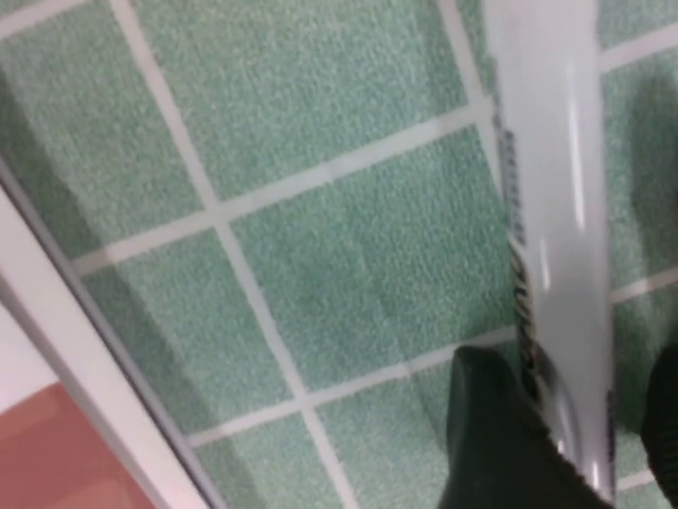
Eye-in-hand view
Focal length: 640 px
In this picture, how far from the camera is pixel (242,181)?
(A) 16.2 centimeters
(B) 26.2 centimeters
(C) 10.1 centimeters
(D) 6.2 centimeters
(C) 10.1 centimeters

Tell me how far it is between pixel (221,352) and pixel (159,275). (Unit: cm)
1.7 centimeters.

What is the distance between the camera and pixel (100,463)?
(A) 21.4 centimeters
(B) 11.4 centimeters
(B) 11.4 centimeters

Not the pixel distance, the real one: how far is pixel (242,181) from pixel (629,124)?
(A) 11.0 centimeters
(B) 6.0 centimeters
(B) 6.0 centimeters

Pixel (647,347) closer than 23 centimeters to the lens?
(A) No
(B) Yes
(B) Yes

